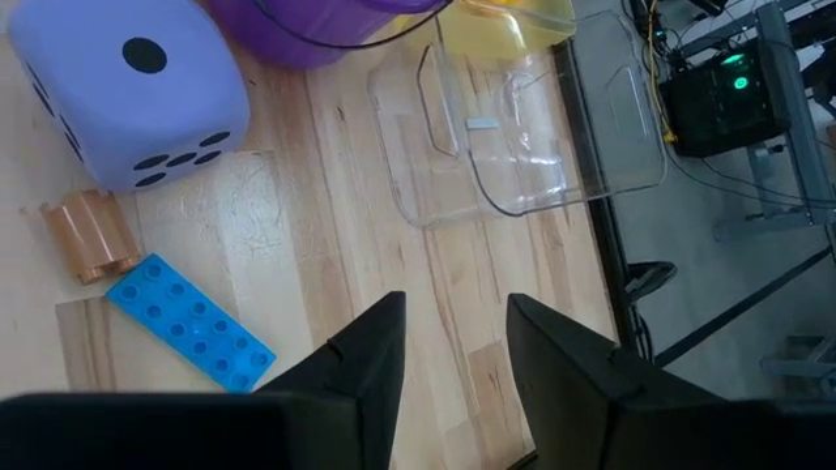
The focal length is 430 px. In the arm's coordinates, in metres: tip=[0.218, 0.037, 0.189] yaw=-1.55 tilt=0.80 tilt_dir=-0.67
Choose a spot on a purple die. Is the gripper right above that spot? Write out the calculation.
Purple die: pixel (128, 63)
Going straight down, the gripper lands at: (262, 324)
Gap right in the picture ≈ -0.088 m
Gap up in the picture ≈ 0.111 m
Picture right, in the arm's axes = (cos(yaw), sin(yaw)) = (cos(-1.55), sin(-1.55)) = (0.021, -1.000)
Picture up, in the arm's axes = (-sin(yaw), cos(yaw)) = (1.000, 0.021)
Move = gap right × picture right + gap up × picture up = -0.088 × (0.021, -1.000) + 0.111 × (1.000, 0.021) = (0.109, 0.090) m
Target = tip + move = (0.218, 0.037) + (0.109, 0.090) = (0.327, 0.127) m
Length of the move = √(0.109² + 0.090²) = 0.141 m
Lined up (within 0.02 m)? 0.141 ≥ 0.02, so no
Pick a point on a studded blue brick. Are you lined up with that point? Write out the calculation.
Studded blue brick: pixel (158, 298)
Going straight down, the gripper lands at: (262, 324)
Gap right in the picture ≈ -0.061 m
Gap up in the picture ≈ 0.013 m
Picture right, in the arm's axes = (cos(yaw), sin(yaw)) = (cos(-1.55), sin(-1.55)) = (0.021, -1.000)
Picture up, in the arm's axes = (-sin(yaw), cos(yaw)) = (1.000, 0.021)
Move = gap right × picture right + gap up × picture up = -0.061 × (0.021, -1.000) + 0.013 × (1.000, 0.021) = (0.012, 0.061) m
Target = tip + move = (0.218, 0.037) + (0.012, 0.061) = (0.230, 0.098) m
Length of the move = √(0.012² + 0.061²) = 0.062 m
Lined up (within 0.02 m)? 0.062 ≥ 0.02, so no
